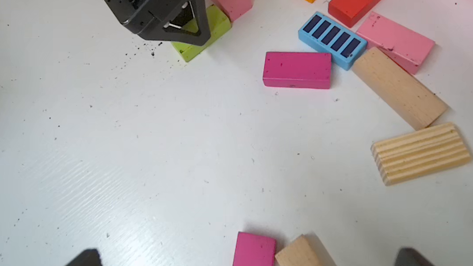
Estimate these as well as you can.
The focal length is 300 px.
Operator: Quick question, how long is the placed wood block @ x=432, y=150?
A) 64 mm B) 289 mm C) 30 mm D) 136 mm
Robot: A
